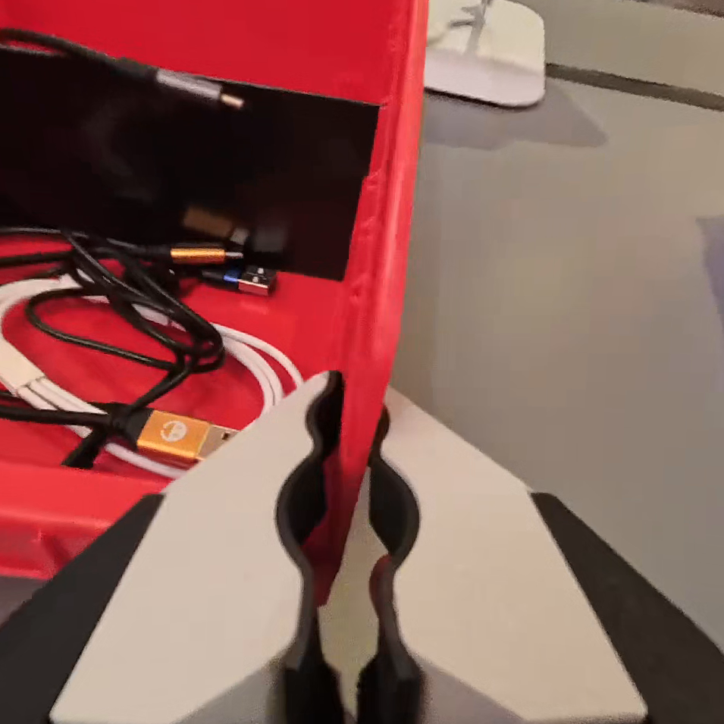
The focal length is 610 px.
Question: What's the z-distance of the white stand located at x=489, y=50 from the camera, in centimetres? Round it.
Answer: About 46 centimetres.

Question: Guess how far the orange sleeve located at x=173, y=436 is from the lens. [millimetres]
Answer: About 186 millimetres.

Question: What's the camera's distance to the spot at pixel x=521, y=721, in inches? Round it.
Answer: About 2 inches.

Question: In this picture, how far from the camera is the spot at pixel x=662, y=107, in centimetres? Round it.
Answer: About 44 centimetres.

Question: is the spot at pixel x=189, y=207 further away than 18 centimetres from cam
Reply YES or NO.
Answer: YES.

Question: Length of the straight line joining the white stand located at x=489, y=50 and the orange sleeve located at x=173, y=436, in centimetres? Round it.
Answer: About 39 centimetres.

